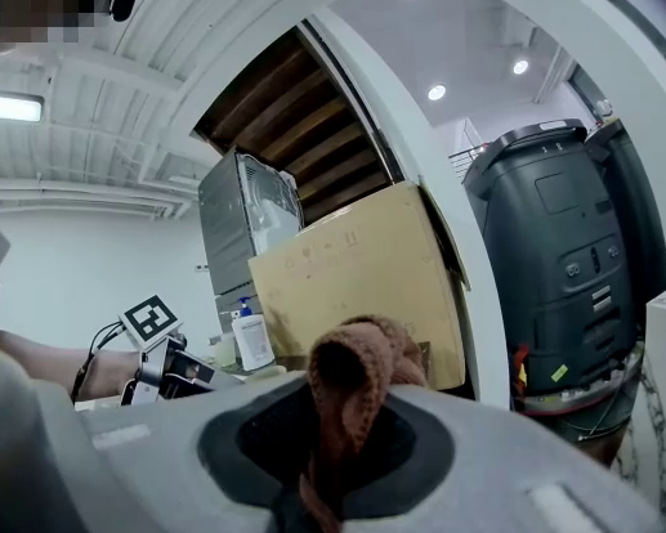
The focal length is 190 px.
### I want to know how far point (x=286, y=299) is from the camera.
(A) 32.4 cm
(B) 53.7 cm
B

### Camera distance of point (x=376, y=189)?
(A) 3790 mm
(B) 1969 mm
B

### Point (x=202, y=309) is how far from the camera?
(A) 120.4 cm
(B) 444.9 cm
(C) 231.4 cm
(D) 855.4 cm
C

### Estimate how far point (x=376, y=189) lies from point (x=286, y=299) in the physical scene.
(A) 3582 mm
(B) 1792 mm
B

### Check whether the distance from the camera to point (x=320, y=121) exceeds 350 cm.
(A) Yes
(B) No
B

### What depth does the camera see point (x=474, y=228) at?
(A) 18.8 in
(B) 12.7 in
A

